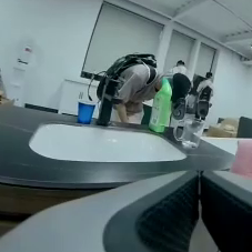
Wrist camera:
estimated depth of the point at <52, 39> (meters): 3.27
the point at <103, 112>/the point at <110, 57> farther from lens: point at <110, 57>
the point at <231, 160> camera distance (meters): 0.48
